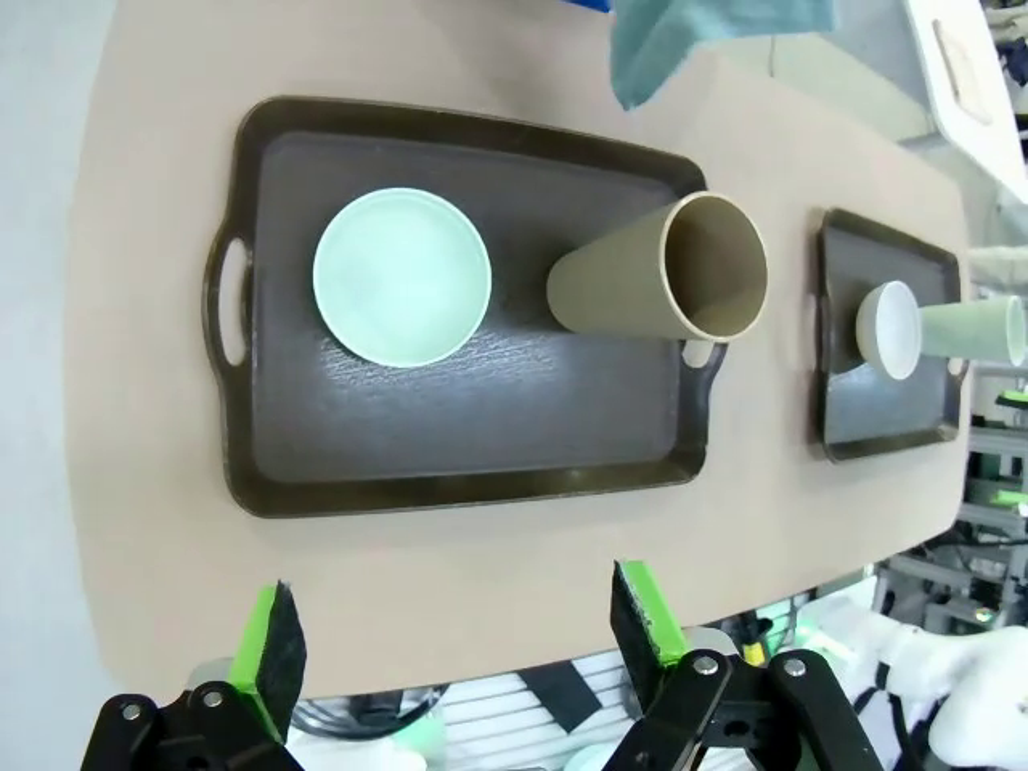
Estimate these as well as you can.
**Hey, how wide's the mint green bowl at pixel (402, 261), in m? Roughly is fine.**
0.12 m.

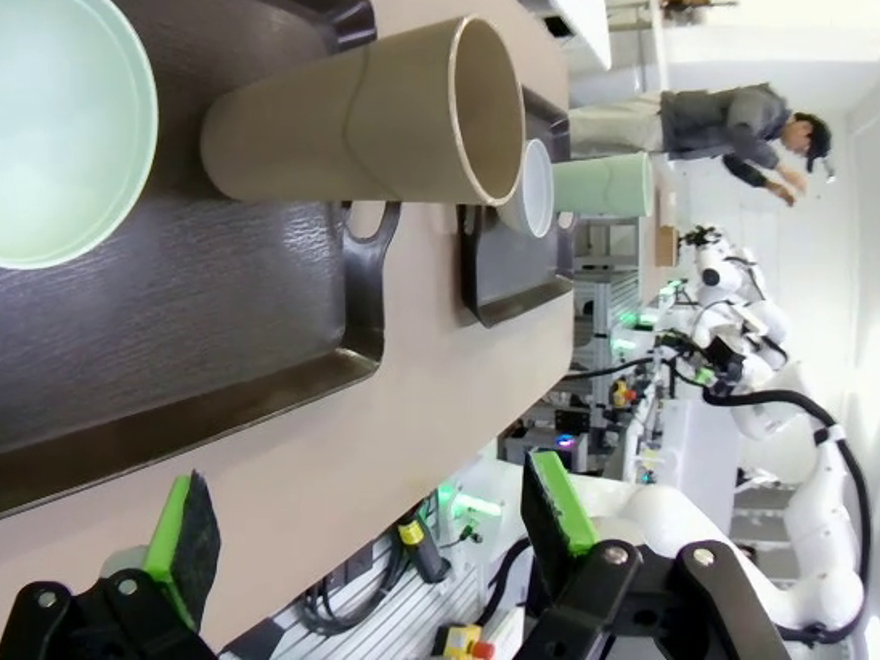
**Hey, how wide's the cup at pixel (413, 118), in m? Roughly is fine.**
0.07 m.

